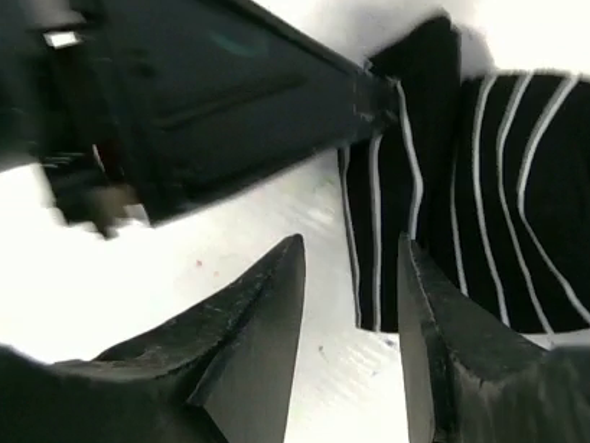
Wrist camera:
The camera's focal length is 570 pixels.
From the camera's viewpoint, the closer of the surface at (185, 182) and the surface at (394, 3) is the surface at (185, 182).
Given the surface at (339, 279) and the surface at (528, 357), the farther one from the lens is the surface at (339, 279).
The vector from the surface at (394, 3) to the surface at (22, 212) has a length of 10.8 inches.
